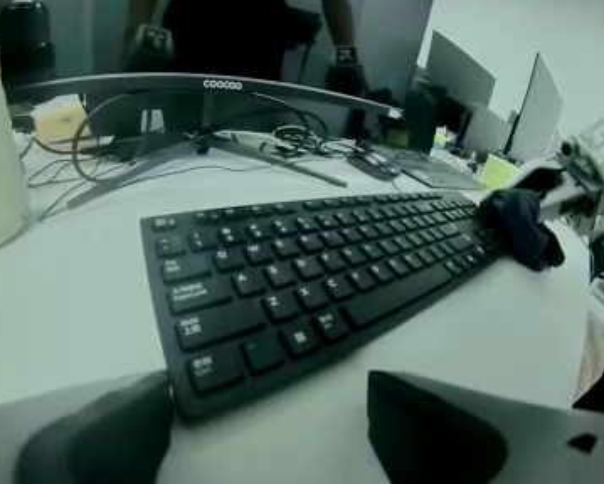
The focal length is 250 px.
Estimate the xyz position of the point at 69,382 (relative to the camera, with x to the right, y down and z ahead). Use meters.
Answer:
(-0.102, 0.062, 0.076)

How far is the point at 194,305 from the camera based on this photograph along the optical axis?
0.349 ft

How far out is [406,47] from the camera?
0.345 metres

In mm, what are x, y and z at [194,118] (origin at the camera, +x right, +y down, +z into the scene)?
(-172, -206, 372)

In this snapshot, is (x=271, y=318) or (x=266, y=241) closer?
(x=271, y=318)

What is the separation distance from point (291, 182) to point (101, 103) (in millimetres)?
251

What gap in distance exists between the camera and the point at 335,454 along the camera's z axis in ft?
0.274

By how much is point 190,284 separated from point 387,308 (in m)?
0.110

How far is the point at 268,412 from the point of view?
0.304 ft

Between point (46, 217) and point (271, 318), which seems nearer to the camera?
point (271, 318)

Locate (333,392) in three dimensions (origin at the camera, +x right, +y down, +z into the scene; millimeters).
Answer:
(16, 70, 107)

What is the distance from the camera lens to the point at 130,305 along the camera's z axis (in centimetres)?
12.0

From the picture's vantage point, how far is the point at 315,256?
0.522 feet

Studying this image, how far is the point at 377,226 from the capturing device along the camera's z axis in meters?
0.209

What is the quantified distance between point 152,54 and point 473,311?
1.234ft

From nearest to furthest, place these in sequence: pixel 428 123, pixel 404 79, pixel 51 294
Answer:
pixel 51 294 → pixel 404 79 → pixel 428 123

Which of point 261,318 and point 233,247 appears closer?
point 261,318

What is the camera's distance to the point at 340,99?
34.0 centimetres

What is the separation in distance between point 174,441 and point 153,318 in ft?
0.212

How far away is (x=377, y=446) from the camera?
0.227ft

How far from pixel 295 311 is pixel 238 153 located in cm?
29.6

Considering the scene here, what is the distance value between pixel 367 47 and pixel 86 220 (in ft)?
1.343

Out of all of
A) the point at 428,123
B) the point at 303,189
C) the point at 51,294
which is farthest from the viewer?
the point at 428,123
